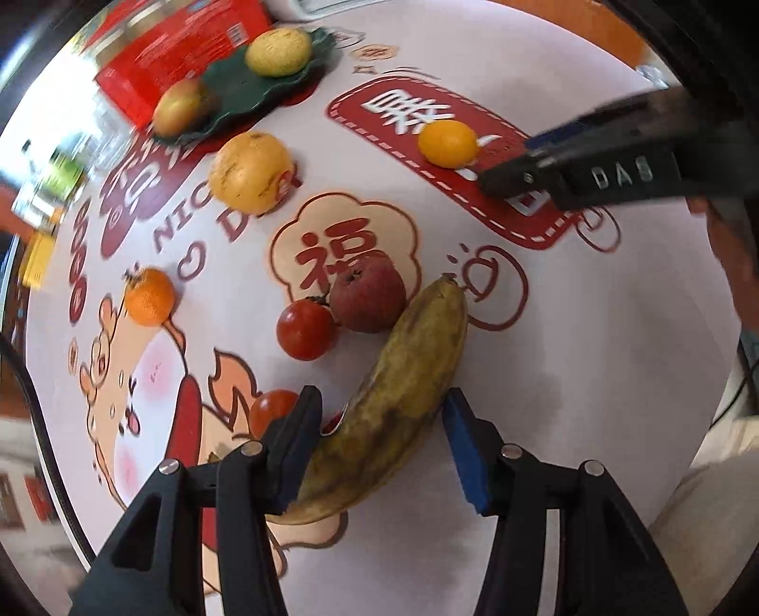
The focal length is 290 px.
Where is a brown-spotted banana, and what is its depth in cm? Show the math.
Pixel: (403, 374)
Edge pixels: (355, 394), (420, 436)
Size in pixels = sqrt((420 - 355)^2 + (436 - 394)^2) = 77 px
True size: about 2.8 cm
Distance from the camera = focal length * true size / size in pixels = 290 * 2.8 / 77 = 10.5 cm
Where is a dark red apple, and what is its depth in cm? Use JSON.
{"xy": [367, 294], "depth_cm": 11.5}
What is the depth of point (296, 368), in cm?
14.3
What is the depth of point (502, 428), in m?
0.123
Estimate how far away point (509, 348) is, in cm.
13.1
